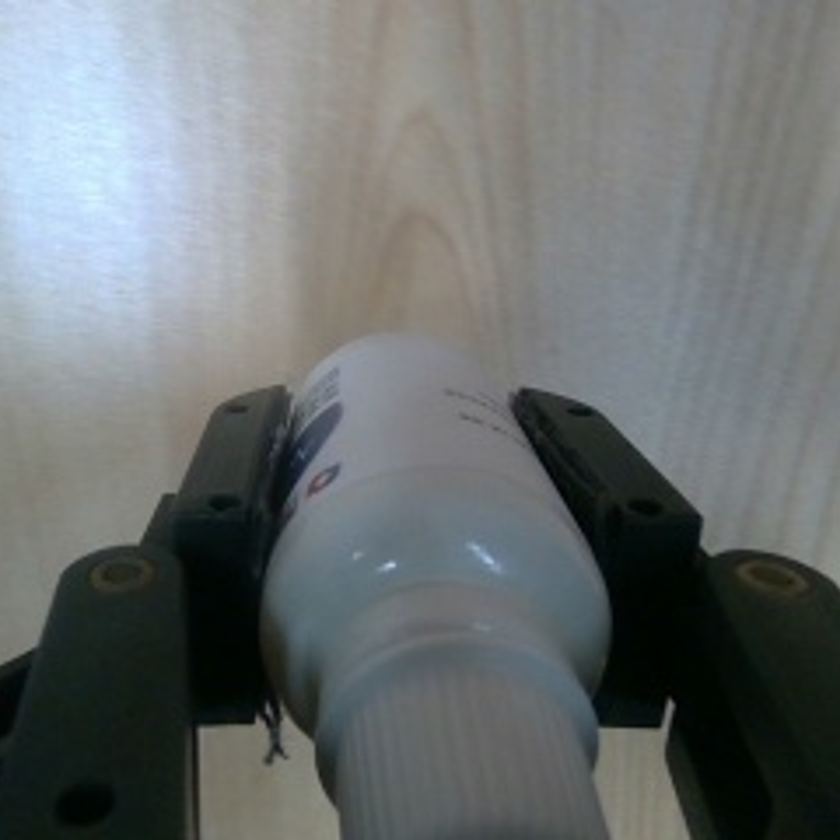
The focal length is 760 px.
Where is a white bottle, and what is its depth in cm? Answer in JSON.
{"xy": [435, 603], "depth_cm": 6.3}
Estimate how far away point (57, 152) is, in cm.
12.0
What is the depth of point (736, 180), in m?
0.123
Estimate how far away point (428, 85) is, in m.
0.117
